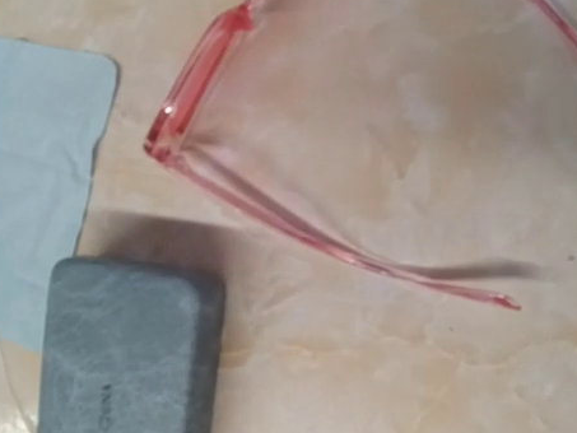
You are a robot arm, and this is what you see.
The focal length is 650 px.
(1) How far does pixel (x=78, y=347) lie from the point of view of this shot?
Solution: Pixel (x=78, y=347) sits about 24.5cm away.
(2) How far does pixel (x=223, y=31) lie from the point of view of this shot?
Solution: Pixel (x=223, y=31) sits about 27.3cm away.
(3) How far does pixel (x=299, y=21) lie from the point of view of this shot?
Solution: Pixel (x=299, y=21) sits about 26.5cm away.
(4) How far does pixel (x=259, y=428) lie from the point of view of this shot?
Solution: Pixel (x=259, y=428) sits about 26.3cm away.
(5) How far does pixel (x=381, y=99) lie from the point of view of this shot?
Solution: Pixel (x=381, y=99) sits about 25.6cm away.
